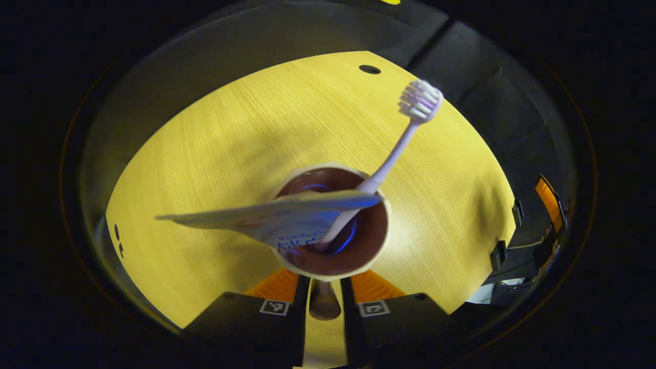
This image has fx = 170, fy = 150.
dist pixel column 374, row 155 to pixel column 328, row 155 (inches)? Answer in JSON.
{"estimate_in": 2.6}
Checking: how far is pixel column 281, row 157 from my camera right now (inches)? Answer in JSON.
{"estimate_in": 8.2}
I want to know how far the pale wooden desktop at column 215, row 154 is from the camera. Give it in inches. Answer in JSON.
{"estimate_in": 7.8}
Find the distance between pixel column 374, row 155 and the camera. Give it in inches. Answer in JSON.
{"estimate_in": 8.7}
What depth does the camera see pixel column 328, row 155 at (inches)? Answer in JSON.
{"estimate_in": 8.4}
